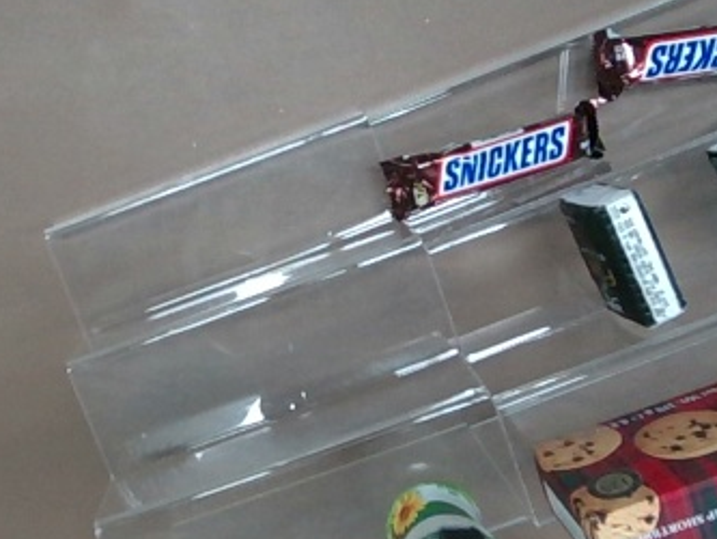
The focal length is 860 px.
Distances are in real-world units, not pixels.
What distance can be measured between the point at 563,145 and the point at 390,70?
12.2 centimetres

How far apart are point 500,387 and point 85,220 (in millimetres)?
302

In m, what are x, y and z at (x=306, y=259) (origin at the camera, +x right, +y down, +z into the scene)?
(-0.035, -0.007, 0.573)

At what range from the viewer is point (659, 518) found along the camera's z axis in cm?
39.7

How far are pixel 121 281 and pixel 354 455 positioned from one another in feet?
0.65

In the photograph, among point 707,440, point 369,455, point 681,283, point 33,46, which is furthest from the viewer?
point 681,283

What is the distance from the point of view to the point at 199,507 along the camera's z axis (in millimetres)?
499

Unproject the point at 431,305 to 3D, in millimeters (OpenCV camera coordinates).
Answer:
(41, 20, 499)

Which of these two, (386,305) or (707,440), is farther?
(386,305)

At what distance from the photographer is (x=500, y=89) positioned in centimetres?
57.3

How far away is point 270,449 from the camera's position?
1.780ft

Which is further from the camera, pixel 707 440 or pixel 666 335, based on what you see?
pixel 666 335

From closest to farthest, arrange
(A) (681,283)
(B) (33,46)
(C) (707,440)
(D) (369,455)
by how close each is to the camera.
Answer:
(C) (707,440) < (D) (369,455) < (B) (33,46) < (A) (681,283)

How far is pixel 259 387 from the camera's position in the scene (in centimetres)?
57.0

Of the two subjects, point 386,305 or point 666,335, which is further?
point 666,335

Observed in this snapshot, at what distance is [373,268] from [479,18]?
0.625 ft

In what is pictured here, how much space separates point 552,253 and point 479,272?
5.0 cm

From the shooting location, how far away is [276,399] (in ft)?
1.88

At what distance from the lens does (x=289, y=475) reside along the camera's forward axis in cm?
50.8

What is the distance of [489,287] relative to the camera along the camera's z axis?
0.60 meters

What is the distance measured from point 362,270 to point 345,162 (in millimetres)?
96

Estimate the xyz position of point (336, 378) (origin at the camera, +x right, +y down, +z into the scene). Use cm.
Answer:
(-1.3, 6.6, 52.3)

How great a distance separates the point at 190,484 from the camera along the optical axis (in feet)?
1.70
